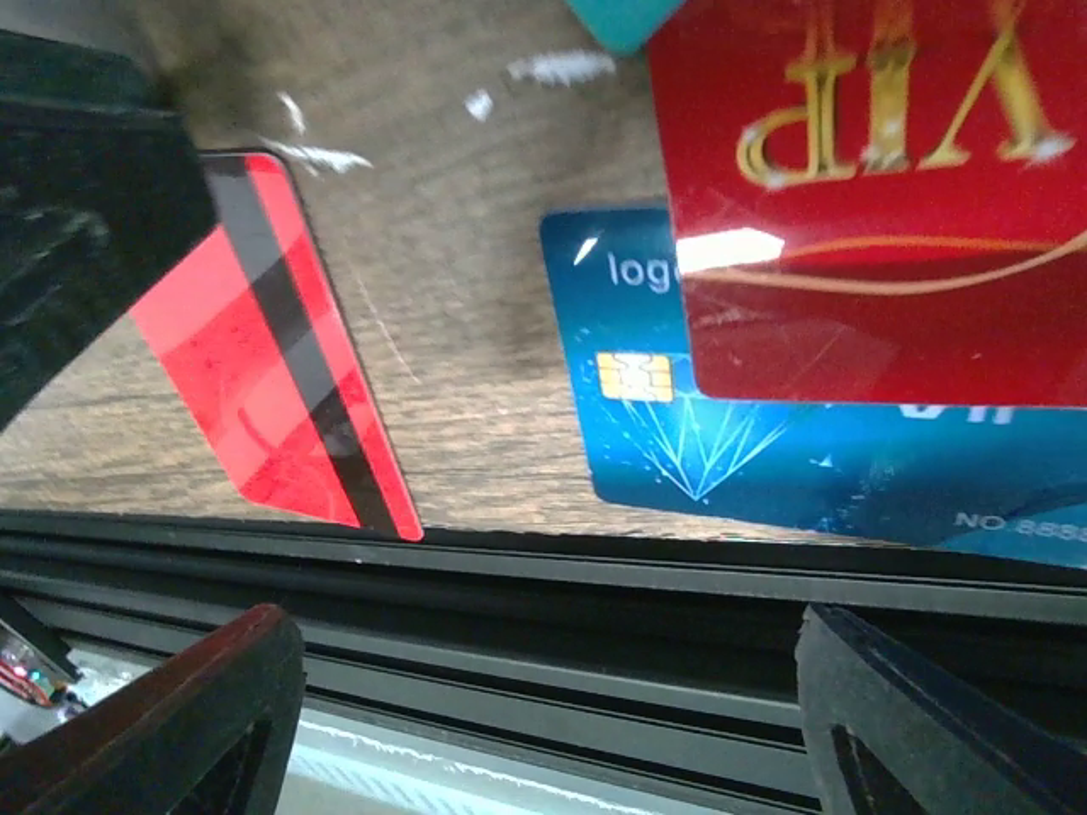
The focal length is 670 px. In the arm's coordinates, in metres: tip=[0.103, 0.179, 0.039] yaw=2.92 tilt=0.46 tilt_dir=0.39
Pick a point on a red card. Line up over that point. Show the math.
Red card: pixel (877, 157)
Going straight down, the gripper lands at: (614, 501)
Error right in the picture ≈ 0.025 m
Error up in the picture ≈ 0.063 m
Picture right, in the arm's axes = (cos(yaw), sin(yaw)) = (cos(2.92), sin(2.92)) = (-0.976, 0.220)
Picture up, in the arm's axes = (-sin(yaw), cos(yaw)) = (-0.220, -0.976)
Move = error right × picture right + error up × picture up = 0.025 × (-0.976, 0.220) + 0.063 × (-0.220, -0.976) = (-0.038, -0.056) m
New position = tip + move = (0.103, 0.179) + (-0.038, -0.056) = (0.065, 0.123) m
Length of the move = √((-0.038)² + (-0.056)²) = 0.068 m
Lined up before the move (within 0.02 m)? 0.068 ≥ 0.02, so no
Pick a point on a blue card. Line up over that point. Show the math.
Blue card: pixel (963, 479)
Going straight down, the gripper lands at: (614, 501)
Error right in the picture ≈ 0.047 m
Error up in the picture ≈ 0.023 m
Picture right, in the arm's axes = (cos(yaw), sin(yaw)) = (cos(2.92), sin(2.92)) = (-0.976, 0.220)
Picture up, in the arm's axes = (-sin(yaw), cos(yaw)) = (-0.220, -0.976)
Move = error right × picture right + error up × picture up = 0.047 × (-0.976, 0.220) + 0.023 × (-0.220, -0.976) = (-0.051, -0.012) m
New position = tip + move = (0.103, 0.179) + (-0.051, -0.012) = (0.052, 0.167) m
Length of the move = √((-0.051)² + (-0.012)²) = 0.052 m
Lined up before the move (within 0.02 m)? 0.052 ≥ 0.02, so no
